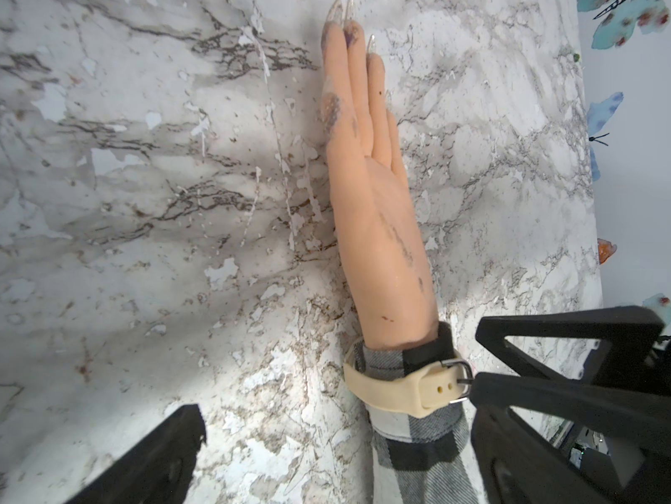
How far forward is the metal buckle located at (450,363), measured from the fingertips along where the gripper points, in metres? 0.046 metres
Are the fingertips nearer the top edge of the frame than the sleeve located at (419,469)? yes
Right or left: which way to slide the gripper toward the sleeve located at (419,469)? right
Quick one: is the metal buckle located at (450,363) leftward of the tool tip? no
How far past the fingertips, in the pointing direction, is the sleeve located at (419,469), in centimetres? 2.0 centimetres
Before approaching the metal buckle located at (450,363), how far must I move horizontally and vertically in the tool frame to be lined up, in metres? 0.060 metres to the right, then 0.025 metres down
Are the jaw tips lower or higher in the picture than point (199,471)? higher
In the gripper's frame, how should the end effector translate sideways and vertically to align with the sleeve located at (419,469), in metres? 0.043 metres to the right, then 0.066 metres down
